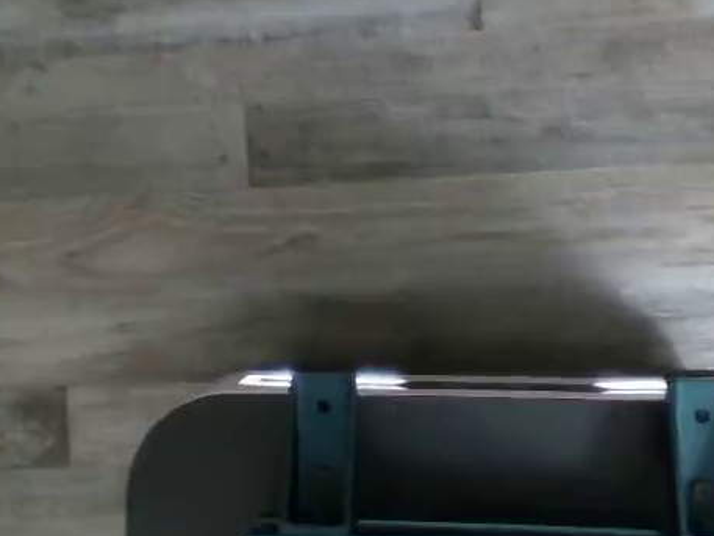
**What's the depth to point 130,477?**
0.643 m

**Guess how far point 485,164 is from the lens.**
0.929 m

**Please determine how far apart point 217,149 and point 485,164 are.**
0.271 m

